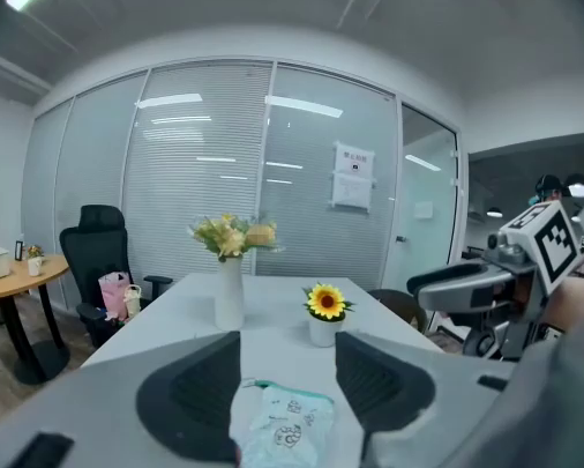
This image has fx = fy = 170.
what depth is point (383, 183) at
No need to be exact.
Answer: ~52 in
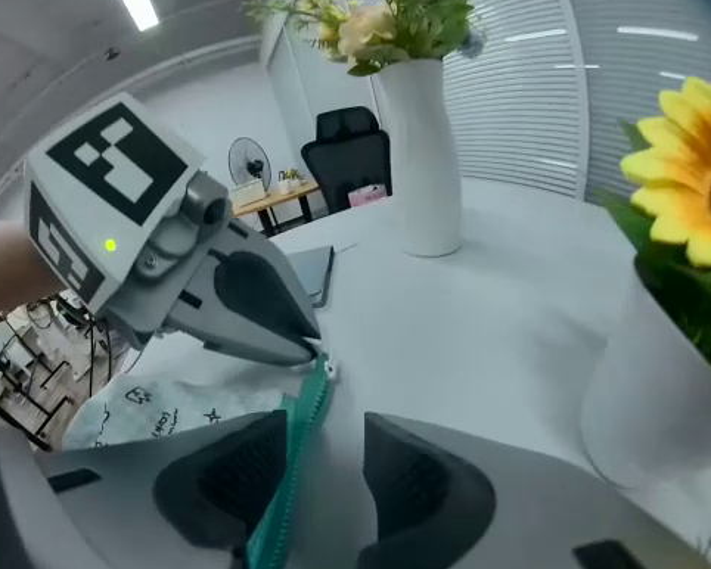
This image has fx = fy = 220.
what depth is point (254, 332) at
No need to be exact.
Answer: ~5 in
